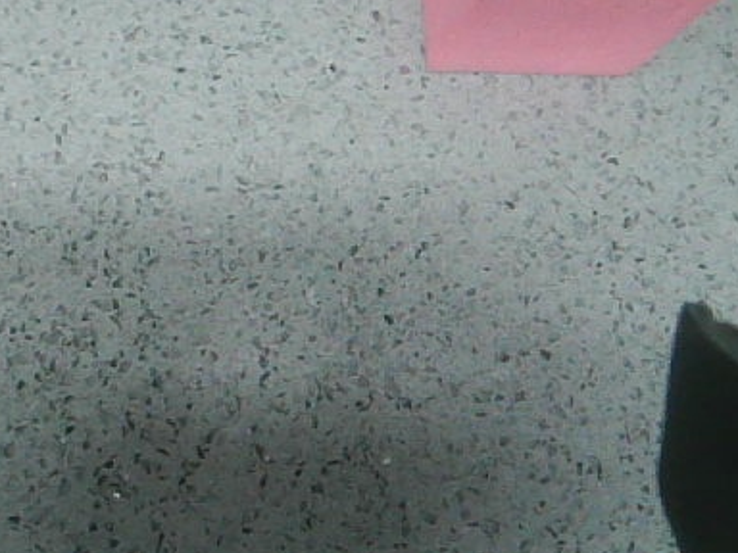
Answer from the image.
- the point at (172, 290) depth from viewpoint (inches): 9
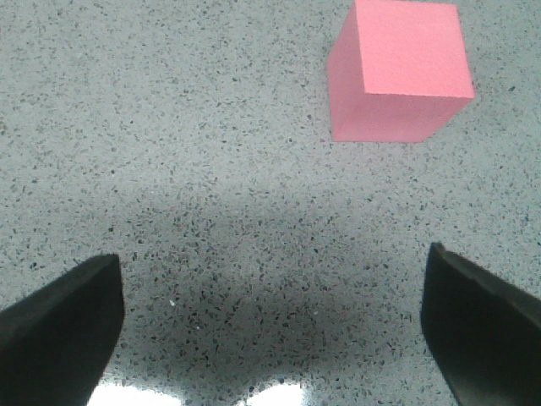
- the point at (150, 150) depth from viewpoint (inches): 10
